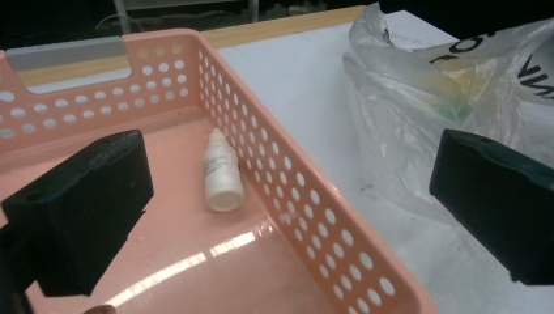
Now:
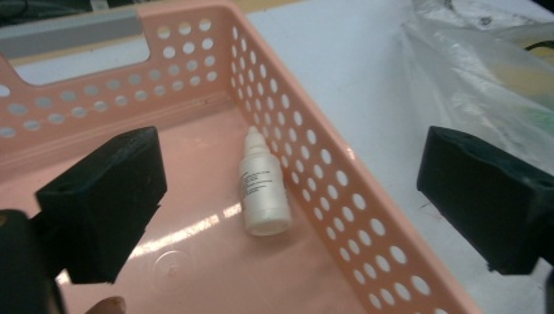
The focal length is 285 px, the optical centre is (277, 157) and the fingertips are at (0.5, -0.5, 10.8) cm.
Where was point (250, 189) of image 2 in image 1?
[209, 170]
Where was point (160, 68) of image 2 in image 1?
[139, 83]
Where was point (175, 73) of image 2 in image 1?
[153, 88]
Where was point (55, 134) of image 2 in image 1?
[48, 136]
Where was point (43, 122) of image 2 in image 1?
[39, 125]
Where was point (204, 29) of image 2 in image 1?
[176, 52]
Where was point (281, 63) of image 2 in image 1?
[240, 80]
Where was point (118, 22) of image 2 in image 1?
[106, 45]
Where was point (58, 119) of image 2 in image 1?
[51, 124]
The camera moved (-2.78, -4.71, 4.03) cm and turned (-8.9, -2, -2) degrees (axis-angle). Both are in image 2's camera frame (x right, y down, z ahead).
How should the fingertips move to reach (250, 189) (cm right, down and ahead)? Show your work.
Same point in image 1: (209, 170)
Lens distortion: small
Corrected for the turn = (209, 170) rotated by (8.9, 2, 2) degrees = (219, 123)
Disparity in y = 123 − 189 = -66 px
Pixels from centre = 123 − 157 = -34 px
Depth = (focal length × move down − pixels from centre × move ahead) ÷ disparity = (285 × (-4.71) − (-34) × 4.03) ÷ (-66) = (-1342.35 − (-137.02)) ÷ (-66) = -1205.33 ÷ (-66) = 18.3 cm
Right of the camera = (x − centre x) × depth ÷ focal length = (250 − 277) × 18.3 ÷ 285 = -1.7 cm
Down from the camera = (y − centre y) × depth ÷ focal length = (189 − 157) × 18.3 ÷ 285 = 2.1 cm
From the fingertips = (right, down, depth) − fingertips = (-1.7, 2.1, 18.3) − (0.5, -0.5, 10.8) = (-2.2, 2.6, 7.5) cm
Is that point where the fingertips would close? no
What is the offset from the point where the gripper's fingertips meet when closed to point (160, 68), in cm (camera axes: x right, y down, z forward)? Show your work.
Same point in image 1: (139, 83)
Lens distortion: small
Corrected for the turn = (139, 83) rotated by (8.9, 2, 2) degrees = (147, 30)
Disparity in y = 30 − 68 = -38 px
Pixels from centre = 30 − 157 = -127 px
Depth = (focal length × move down − pixels from centre × move ahead) ÷ disparity = (285 × (-4.71) − (-127) × 4.03) ÷ (-38) = (-1342.35 − (-511.81)) ÷ (-38) = -830.54 ÷ (-38) = 21.9 cm
Right of the camera ≈ -9.1 cm
Down from the camera ≈ -6.8 cm
From the fingertips = (right, down, depth) − fingertips = (-9.1, -6.8, 21.9) − (0.5, -0.5, 10.8) = (-9.6, -6.3, 11.1) cm
Is that point where the fingertips would close? no
